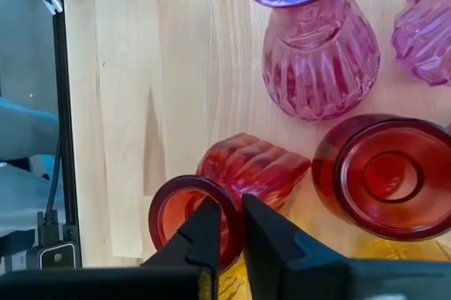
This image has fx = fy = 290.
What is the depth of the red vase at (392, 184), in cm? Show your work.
True size ≈ 4.3 cm
Edge pixels: (384, 237), (404, 118)
Size in pixels = √((404 − 384)² + (237 − 118)²) = 121 px
Distance from the camera = focal length × true size / size in pixels = 290 × 4.3 / 121 = 10.3 cm
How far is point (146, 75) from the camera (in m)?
0.318
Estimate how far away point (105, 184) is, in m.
0.344
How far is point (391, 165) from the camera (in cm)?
10.7
